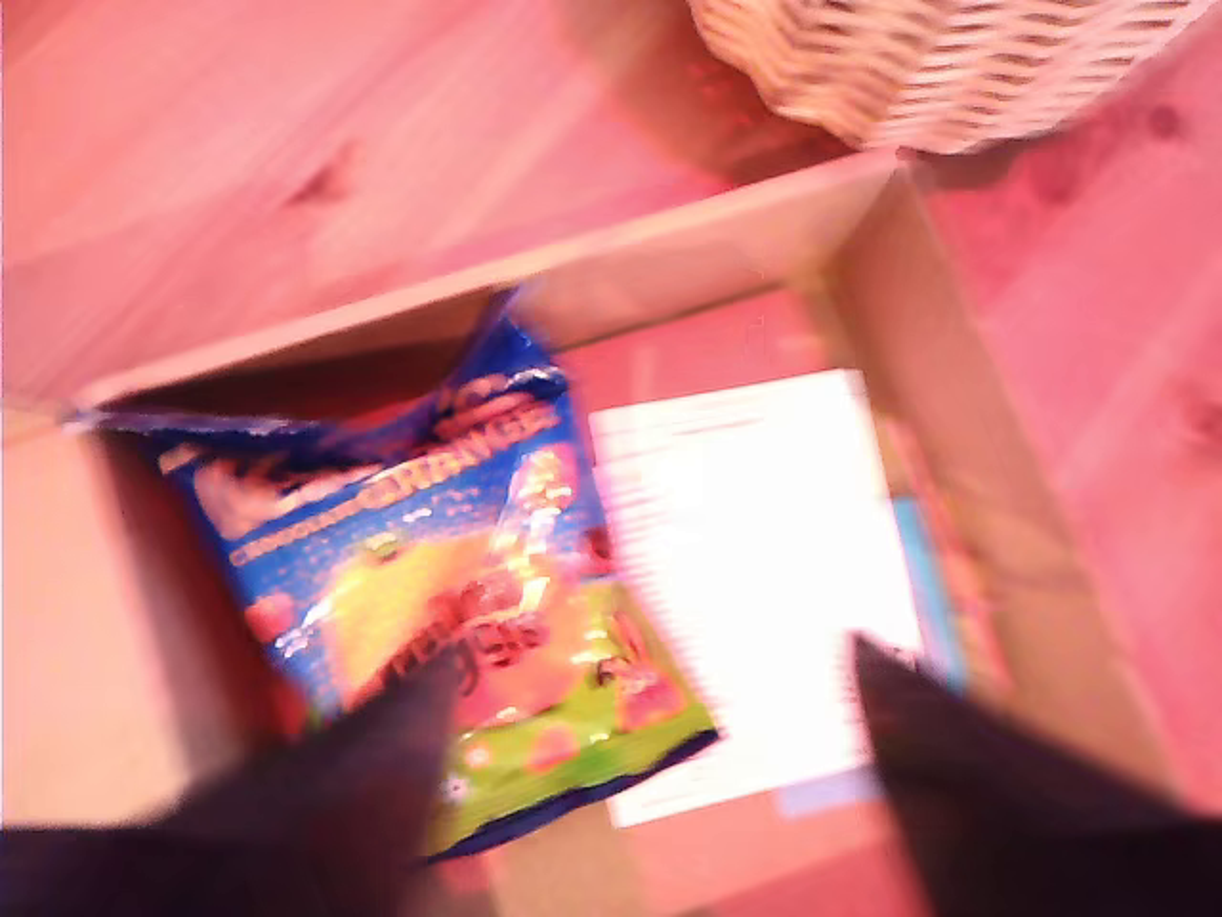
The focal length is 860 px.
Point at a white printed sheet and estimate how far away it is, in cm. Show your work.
Location: (755, 575)
Edge pixels: (710, 393), (777, 787)
Size in pixels = √((777 - 710)² + (787 - 393)²) = 400 px
True size ≈ 11.4 cm
Depth = focal length · true size / size in pixels = 860 · 11.4 / 400 = 24.5 cm
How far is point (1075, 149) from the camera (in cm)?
28.1
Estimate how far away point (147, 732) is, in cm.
18.0
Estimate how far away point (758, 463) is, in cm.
25.6
